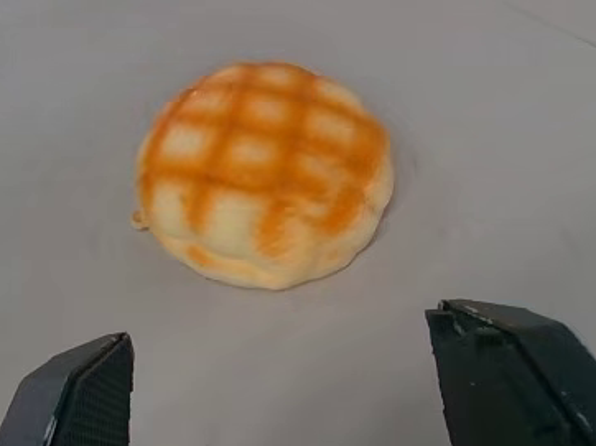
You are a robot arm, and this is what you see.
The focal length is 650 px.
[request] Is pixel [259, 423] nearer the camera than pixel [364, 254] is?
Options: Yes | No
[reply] Yes
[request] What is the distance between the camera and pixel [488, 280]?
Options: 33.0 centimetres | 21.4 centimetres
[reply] 21.4 centimetres
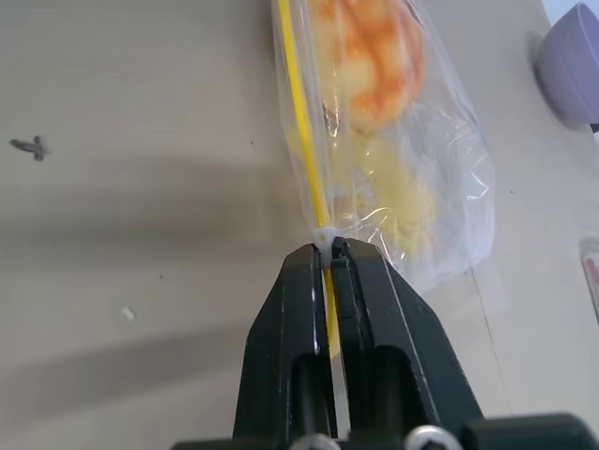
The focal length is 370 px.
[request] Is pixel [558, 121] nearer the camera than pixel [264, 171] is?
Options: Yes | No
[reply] No
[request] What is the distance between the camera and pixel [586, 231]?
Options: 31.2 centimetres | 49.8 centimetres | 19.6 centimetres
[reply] 31.2 centimetres
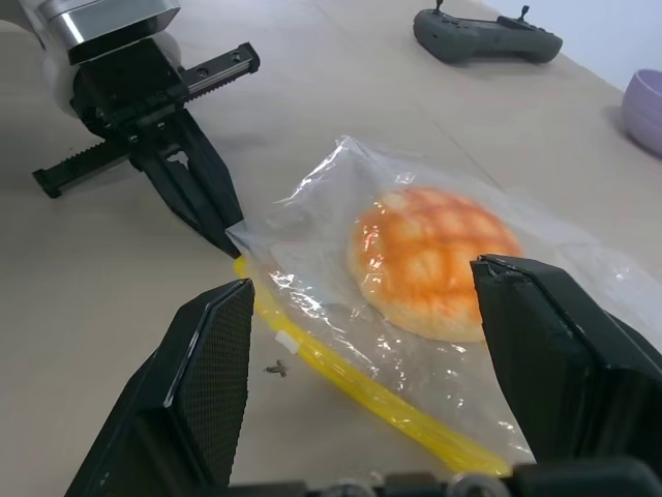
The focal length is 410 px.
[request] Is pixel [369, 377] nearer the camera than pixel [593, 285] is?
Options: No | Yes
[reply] Yes
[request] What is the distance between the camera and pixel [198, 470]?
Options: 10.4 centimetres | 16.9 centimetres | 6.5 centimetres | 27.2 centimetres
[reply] 6.5 centimetres
